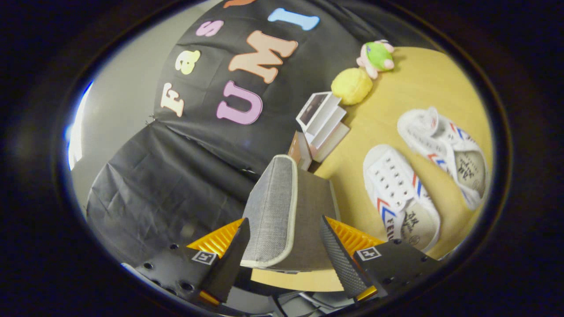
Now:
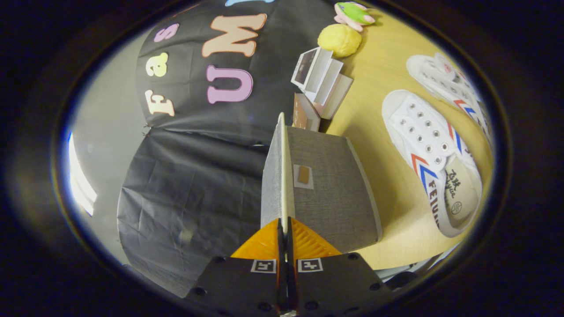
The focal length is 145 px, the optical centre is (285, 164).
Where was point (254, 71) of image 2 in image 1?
[266, 99]
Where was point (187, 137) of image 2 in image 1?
[185, 142]
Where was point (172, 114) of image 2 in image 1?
[179, 115]
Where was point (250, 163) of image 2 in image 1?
[235, 184]
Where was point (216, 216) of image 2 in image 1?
[187, 224]
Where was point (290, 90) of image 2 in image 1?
[292, 127]
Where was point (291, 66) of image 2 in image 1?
[300, 103]
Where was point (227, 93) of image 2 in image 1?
[235, 113]
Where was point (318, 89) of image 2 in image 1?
[317, 133]
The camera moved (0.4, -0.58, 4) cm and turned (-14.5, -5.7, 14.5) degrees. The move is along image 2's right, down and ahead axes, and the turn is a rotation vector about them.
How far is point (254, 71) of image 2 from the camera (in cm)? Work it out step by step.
Match in image 1: (266, 99)
Lens distortion: too large to triangulate
Depth ≈ 66.2 cm
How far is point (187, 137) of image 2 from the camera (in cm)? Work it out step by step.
Match in image 1: (185, 142)
Lens distortion: too large to triangulate
Depth ≈ 101.2 cm
